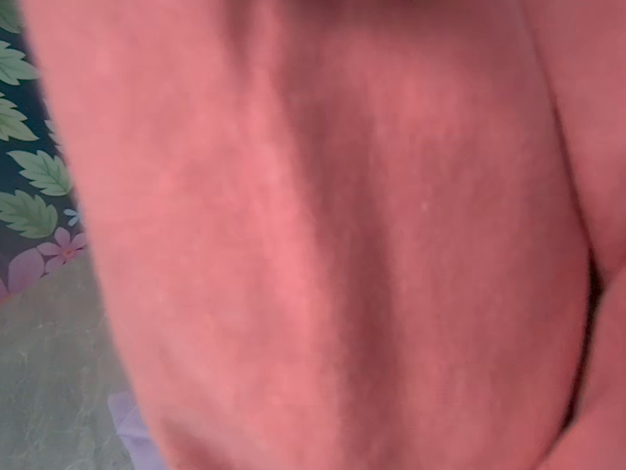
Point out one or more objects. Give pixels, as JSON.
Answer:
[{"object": "pink fabric", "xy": [385, 244]}]

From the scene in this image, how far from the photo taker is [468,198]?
0.198ft

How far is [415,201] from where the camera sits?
0.060 metres

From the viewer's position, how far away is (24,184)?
2.117ft

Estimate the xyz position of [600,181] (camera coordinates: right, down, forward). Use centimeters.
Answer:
(4.4, -0.8, 6.1)

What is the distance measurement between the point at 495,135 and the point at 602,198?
20 millimetres

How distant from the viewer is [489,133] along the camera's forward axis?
6.0cm

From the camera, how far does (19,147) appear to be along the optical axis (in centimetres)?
63.4

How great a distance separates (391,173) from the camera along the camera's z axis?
2.37 inches

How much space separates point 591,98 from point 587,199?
0.014 metres

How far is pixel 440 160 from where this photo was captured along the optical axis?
60 millimetres

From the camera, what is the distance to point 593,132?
61 millimetres

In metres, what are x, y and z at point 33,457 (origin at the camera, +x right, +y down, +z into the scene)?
(-0.219, 0.169, 0.380)
